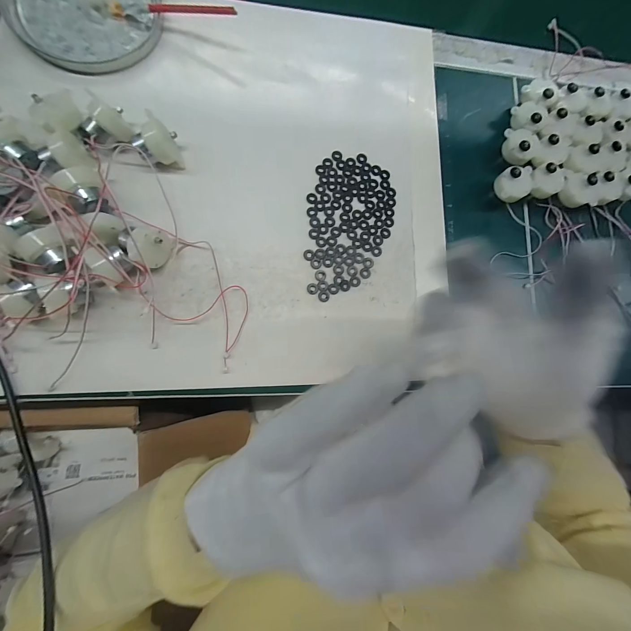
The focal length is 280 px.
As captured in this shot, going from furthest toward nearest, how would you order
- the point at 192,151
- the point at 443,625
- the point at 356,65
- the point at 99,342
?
1. the point at 356,65
2. the point at 192,151
3. the point at 99,342
4. the point at 443,625

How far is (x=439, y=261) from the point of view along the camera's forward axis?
27.6 centimetres

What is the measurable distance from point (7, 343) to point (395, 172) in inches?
14.55

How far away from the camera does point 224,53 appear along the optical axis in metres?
0.270

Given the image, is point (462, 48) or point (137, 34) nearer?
point (137, 34)

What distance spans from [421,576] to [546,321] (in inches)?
5.89

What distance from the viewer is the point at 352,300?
26.2 centimetres

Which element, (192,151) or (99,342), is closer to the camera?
(99,342)

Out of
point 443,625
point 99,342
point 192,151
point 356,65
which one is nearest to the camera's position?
point 443,625

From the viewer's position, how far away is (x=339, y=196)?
273mm

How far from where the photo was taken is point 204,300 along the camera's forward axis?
9.65 inches

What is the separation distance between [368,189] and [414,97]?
12.0cm

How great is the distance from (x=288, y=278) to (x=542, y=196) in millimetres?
274

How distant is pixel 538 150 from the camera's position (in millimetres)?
280

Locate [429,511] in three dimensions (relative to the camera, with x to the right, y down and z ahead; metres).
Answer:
(0.038, 0.066, 0.093)

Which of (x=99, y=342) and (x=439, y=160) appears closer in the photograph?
(x=99, y=342)

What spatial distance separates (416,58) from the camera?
0.974ft

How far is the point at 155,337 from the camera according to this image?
234 millimetres

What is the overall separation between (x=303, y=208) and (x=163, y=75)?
0.584ft

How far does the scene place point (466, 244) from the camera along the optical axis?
28.5 cm

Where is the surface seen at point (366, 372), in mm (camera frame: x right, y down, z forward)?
(45, 51, 247)

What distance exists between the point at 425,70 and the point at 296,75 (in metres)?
0.142

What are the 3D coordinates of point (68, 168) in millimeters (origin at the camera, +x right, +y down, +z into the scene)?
(-192, -114, 215)
